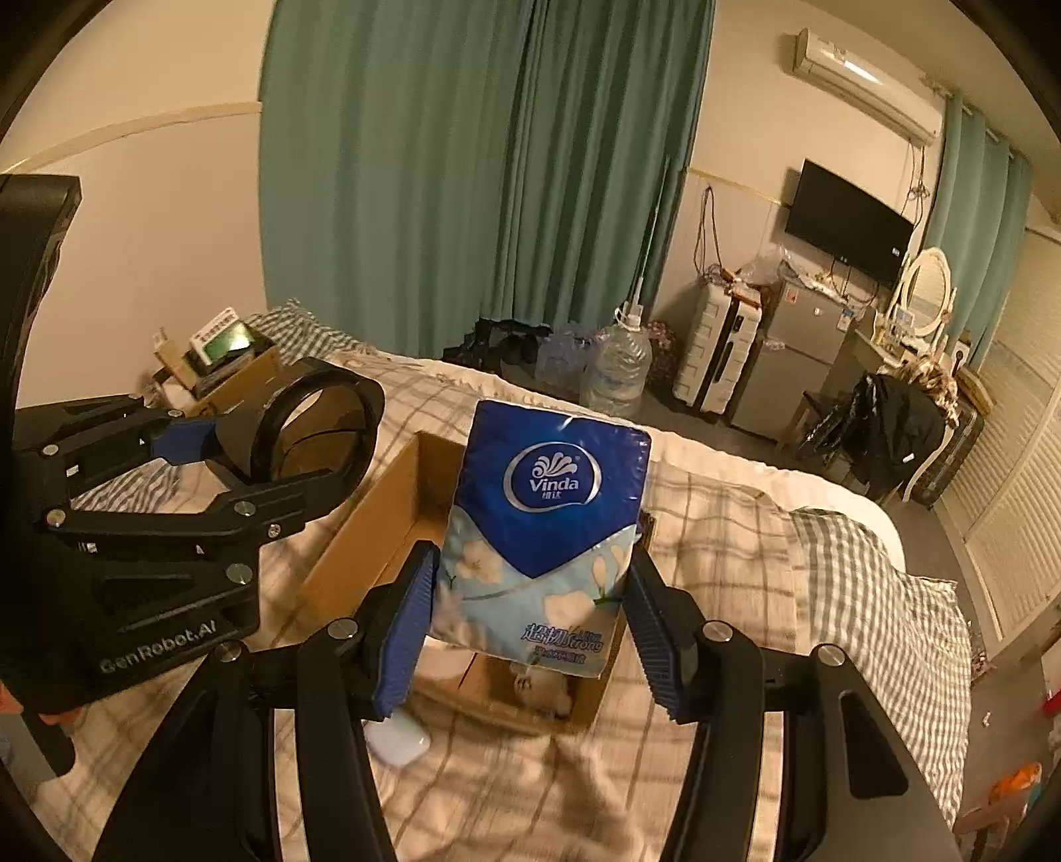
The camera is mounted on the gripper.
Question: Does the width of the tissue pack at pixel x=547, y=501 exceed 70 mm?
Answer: no

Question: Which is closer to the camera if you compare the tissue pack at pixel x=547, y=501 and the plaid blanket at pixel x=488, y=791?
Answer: It's the tissue pack.

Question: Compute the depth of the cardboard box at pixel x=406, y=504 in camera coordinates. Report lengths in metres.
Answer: Its depth is about 0.384 m.

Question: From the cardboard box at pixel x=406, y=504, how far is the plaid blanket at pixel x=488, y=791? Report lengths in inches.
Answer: My estimate is 10.8 in.

